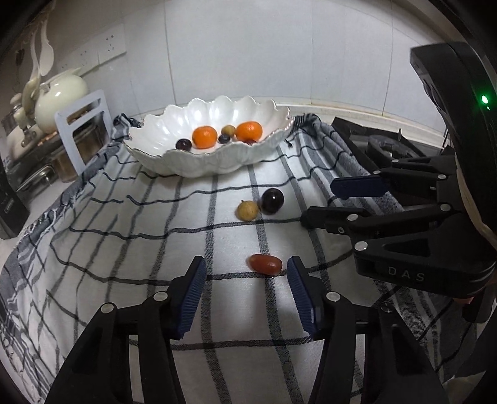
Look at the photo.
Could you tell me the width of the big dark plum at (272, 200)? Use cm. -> 3.1 centimeters.
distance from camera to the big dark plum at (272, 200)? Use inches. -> 8.1 inches.
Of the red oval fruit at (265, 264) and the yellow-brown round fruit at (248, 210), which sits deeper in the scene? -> The yellow-brown round fruit.
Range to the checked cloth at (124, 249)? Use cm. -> 18.3 centimeters.
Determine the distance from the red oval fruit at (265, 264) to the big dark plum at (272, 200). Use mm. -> 74 millimeters.
